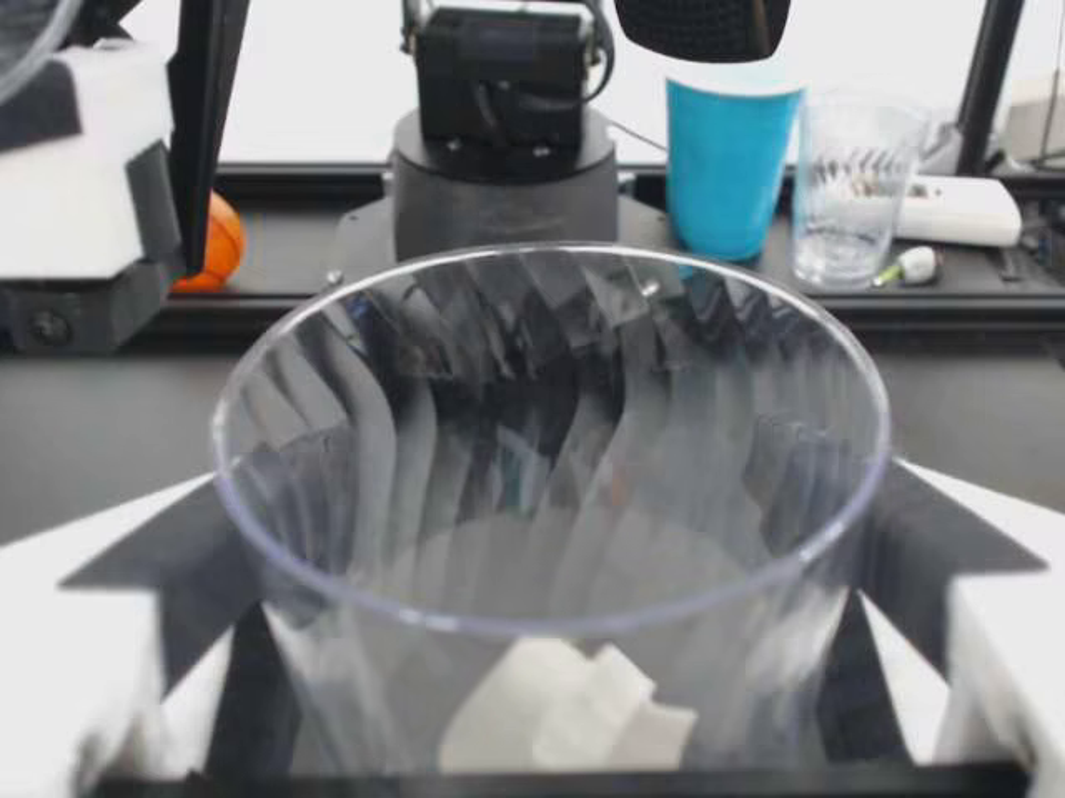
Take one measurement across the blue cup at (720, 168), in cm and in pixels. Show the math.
True size ~ 6.7 cm
Endpoints: (670, 167), (783, 171)
Apparent size = sqrt((783 - 670)**2 + (171 - 167)**2) = 113 px
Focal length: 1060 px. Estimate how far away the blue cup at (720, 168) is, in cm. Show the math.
Distance from the camera = focal length * true size / apparent size = 1060 * 6.7 / 113 = 62.8 cm
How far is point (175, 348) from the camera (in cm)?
56.2
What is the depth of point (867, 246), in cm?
62.5
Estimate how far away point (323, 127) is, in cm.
77.4
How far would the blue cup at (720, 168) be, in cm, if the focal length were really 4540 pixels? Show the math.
Distance from the camera = focal length * true size / apparent size = 4540 * 6.7 / 113 = 269.2 cm
